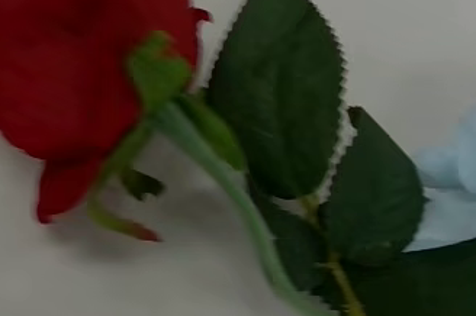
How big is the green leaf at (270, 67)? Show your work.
Physical span ≈ 5.4 cm
Endpoints: (238, 15), (329, 162)
Span in pixels = √((329 − 238)² + (162 − 15)²) = 173 px
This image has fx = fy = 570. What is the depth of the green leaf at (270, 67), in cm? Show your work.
Distance from the camera = focal length × physical span ÷ span in pixels = 570 × 5.4 ÷ 173 = 17.8 cm
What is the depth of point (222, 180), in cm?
16.4
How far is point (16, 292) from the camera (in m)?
0.177
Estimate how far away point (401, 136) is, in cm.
21.4
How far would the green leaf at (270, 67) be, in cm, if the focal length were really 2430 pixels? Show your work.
Distance from the camera = focal length × physical span ÷ span in pixels = 2430 × 5.4 ÷ 173 = 75.8 cm
